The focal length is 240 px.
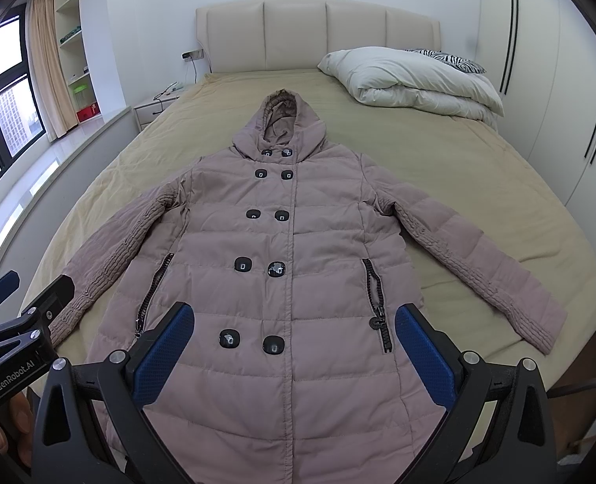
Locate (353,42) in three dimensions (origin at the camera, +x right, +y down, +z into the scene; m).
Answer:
(0.428, -1.519, 1.360)

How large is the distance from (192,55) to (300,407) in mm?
2279

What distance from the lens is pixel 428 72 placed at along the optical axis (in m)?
0.86

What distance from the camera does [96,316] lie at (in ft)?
0.94

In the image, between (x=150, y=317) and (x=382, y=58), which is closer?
(x=150, y=317)

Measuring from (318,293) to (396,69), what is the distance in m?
1.11

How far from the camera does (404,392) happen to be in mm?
230

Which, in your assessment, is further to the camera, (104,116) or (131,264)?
(104,116)

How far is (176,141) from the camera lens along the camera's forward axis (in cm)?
66.6

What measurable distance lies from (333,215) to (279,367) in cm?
27.4

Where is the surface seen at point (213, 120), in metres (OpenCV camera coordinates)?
(-0.308, -0.447, 0.778)

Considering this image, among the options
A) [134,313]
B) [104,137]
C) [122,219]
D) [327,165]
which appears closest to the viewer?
[134,313]

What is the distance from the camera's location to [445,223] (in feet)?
1.35

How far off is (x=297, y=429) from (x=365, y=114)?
96.5cm

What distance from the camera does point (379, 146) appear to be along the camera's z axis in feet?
2.04

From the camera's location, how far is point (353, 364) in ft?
0.85

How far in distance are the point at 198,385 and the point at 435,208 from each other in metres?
0.51

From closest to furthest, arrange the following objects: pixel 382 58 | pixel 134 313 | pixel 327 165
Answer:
pixel 134 313
pixel 327 165
pixel 382 58

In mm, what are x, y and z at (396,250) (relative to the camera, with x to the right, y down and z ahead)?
(165, 14, 386)

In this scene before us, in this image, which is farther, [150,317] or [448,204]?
[448,204]

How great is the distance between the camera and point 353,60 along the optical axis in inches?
38.20

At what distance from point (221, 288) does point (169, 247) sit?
5.23 inches

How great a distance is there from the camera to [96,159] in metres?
1.16
